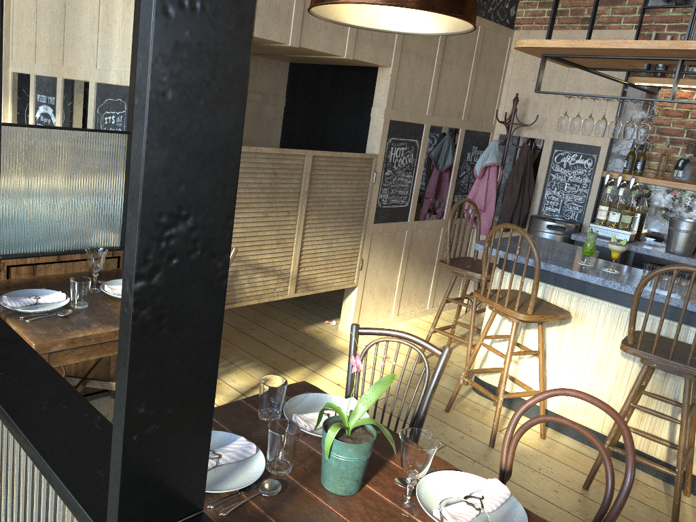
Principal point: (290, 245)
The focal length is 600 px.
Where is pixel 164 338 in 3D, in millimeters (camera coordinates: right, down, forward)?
(-57, 42, 272)

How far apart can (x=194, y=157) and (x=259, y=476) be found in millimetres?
1364

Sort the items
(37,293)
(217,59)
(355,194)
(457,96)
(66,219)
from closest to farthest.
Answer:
(217,59) → (37,293) → (66,219) → (355,194) → (457,96)

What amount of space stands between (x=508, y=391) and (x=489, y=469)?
0.80m

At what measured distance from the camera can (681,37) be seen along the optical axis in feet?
14.1

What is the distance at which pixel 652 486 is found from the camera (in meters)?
3.05

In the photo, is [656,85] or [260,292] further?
[656,85]

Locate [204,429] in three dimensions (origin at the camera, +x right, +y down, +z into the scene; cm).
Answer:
(-4, 9, 30)

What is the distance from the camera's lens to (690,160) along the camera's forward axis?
418 centimetres

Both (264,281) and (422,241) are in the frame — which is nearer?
(264,281)

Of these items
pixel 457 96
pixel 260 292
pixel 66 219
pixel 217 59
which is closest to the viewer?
pixel 217 59

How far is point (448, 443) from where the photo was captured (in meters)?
3.22

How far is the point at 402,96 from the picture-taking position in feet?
14.3

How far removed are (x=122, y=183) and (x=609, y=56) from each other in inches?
107

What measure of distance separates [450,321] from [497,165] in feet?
4.58

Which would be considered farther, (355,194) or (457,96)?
(457,96)

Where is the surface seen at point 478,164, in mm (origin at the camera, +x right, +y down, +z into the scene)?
(1574, -683, 5027)

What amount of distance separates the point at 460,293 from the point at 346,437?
4438 mm

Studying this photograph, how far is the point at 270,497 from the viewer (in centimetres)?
144

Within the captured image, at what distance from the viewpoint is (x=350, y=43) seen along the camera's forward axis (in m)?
3.84

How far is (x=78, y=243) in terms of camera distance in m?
2.96

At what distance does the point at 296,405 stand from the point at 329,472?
16.4 inches

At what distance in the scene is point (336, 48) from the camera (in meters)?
3.78
